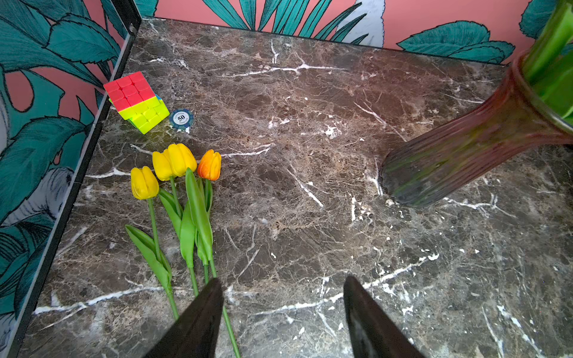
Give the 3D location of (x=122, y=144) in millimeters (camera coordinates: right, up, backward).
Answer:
(-258, 44, -327)

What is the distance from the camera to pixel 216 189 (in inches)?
12.67

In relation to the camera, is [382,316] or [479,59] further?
[479,59]

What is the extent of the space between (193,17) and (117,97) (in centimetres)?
29.6

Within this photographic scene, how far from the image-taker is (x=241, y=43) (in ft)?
1.463

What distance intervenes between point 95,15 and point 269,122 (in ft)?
1.236

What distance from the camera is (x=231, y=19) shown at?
1.558 feet

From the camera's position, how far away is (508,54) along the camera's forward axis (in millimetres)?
571

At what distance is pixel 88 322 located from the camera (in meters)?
0.242

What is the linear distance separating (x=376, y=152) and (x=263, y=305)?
0.316 meters

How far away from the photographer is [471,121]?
0.229 meters

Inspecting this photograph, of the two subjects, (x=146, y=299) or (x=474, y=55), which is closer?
(x=146, y=299)

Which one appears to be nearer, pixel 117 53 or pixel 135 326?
pixel 135 326

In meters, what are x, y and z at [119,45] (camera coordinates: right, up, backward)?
(-0.359, 0.267, -0.445)

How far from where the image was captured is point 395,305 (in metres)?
0.295

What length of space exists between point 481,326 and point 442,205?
0.174 m

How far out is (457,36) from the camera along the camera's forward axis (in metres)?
0.525

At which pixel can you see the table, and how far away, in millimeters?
(309,217), 326 millimeters
